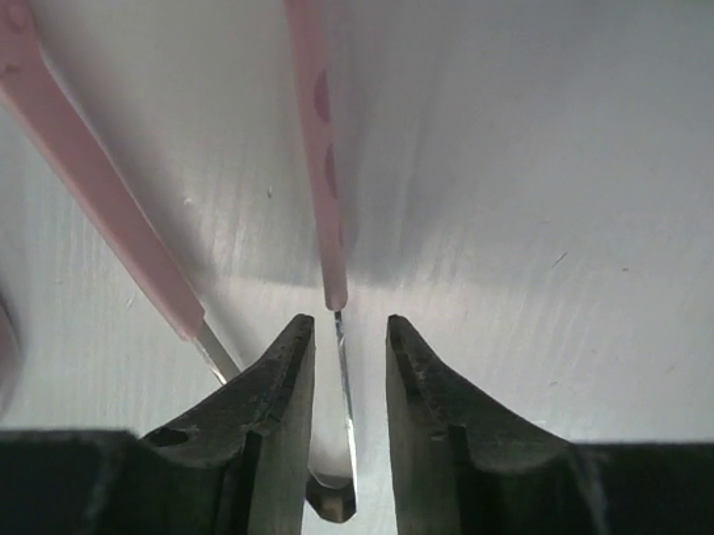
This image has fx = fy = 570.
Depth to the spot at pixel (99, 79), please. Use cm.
roughly 14 cm

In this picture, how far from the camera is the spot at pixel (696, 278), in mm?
roughly 165 mm

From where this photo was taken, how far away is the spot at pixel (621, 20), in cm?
roughly 13 cm

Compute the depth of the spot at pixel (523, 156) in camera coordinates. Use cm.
roughly 15 cm

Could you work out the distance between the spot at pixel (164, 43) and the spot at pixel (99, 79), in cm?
roughly 2 cm

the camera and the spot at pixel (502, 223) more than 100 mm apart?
yes

